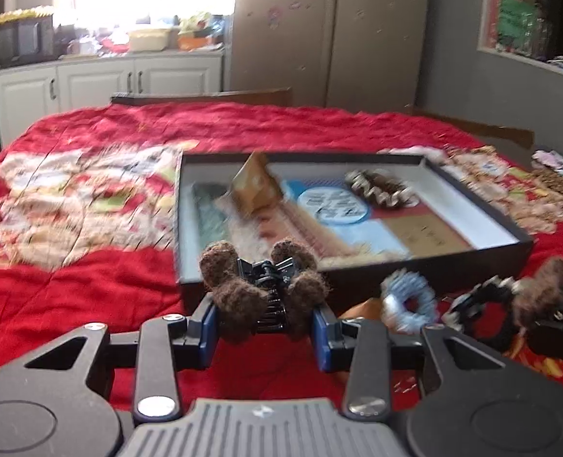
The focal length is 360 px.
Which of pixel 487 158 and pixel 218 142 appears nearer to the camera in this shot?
pixel 218 142

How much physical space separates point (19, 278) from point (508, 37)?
1.583 metres

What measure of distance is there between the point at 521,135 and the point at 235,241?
1047 mm

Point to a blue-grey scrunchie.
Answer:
(409,300)

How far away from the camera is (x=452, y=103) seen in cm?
144.7

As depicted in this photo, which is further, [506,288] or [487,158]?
[487,158]

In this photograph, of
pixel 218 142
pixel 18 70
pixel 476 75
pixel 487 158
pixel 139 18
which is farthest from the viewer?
pixel 139 18

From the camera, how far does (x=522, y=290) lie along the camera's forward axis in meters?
0.164

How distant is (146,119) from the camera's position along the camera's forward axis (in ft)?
1.950

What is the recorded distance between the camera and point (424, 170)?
1.508 ft

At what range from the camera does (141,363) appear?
0.075 meters

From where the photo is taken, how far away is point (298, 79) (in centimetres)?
148.3

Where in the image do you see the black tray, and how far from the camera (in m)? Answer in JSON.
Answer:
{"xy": [525, 242], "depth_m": 0.279}

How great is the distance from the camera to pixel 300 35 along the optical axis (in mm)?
1383

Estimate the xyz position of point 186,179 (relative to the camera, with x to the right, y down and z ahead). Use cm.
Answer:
(-10.3, -5.4, 38.1)

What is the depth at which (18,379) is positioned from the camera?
0.057 meters

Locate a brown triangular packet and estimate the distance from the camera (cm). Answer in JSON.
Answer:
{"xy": [256, 189], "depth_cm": 33.7}

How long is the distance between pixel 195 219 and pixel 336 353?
253mm

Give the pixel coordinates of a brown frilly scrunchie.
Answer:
[382,191]

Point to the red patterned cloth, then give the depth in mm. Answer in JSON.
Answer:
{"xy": [40, 257], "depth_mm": 264}

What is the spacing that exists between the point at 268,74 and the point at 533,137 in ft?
3.531

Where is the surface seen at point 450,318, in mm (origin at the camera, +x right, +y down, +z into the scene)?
(119, 63, 229)
